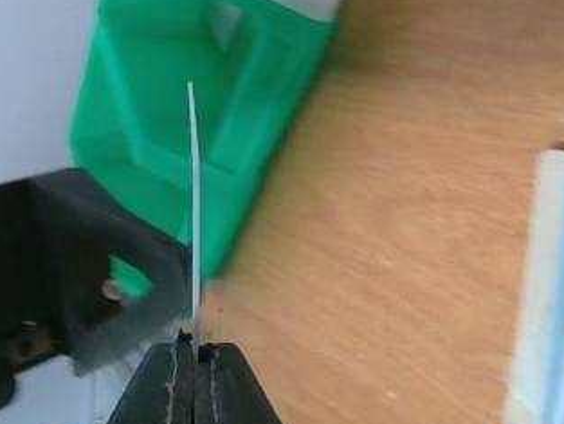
How far from the camera would you say point (399, 379) is (cm)? Digits only.
34.1
Need the closer of point (287, 318) and point (427, 179) to the camera.
point (427, 179)
Check whether point (300, 148) lies at a greater depth than point (206, 412).
Yes
Compute the norm of the vector from point (206, 412) to point (406, 356). Answer in cm. Digits only.
26.9
